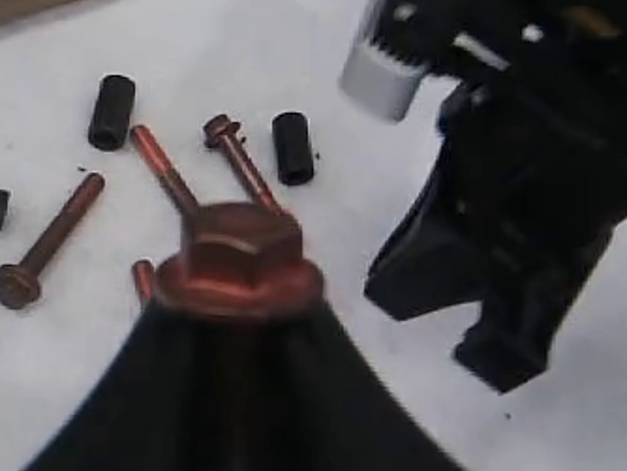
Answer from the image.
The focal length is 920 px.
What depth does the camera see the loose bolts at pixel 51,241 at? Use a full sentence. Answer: The loose bolts at pixel 51,241 appears at a camera distance of 14.9 in.
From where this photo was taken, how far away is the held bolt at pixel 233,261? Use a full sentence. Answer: From where the picture was taken, the held bolt at pixel 233,261 is about 4.1 in away.
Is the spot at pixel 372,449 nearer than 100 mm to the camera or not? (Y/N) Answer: Y.
